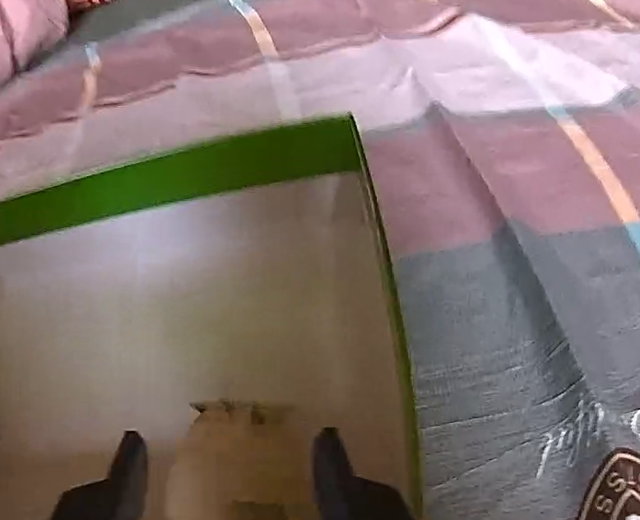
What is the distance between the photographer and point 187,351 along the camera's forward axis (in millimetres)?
245

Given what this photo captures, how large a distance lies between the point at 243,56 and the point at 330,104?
142 mm

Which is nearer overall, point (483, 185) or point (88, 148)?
point (483, 185)

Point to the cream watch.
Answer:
[234, 480]

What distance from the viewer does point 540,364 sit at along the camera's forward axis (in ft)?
0.69

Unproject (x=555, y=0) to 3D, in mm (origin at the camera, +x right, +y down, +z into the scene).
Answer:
(273, -291, 470)

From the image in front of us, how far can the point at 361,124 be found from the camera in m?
0.35

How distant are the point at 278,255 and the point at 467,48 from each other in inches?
10.71

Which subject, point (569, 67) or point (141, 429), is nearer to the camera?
point (141, 429)

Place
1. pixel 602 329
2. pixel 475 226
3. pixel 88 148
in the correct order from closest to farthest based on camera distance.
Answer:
pixel 602 329 → pixel 475 226 → pixel 88 148

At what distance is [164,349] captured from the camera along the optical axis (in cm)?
24.8

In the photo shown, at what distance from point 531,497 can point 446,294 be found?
0.346 feet

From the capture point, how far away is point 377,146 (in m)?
0.33

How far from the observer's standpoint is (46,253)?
0.28 m

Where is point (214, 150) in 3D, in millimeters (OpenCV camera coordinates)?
(-50, -54, 242)

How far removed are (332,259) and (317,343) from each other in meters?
0.05

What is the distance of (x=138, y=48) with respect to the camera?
53.1 cm

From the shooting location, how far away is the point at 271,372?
0.23 meters
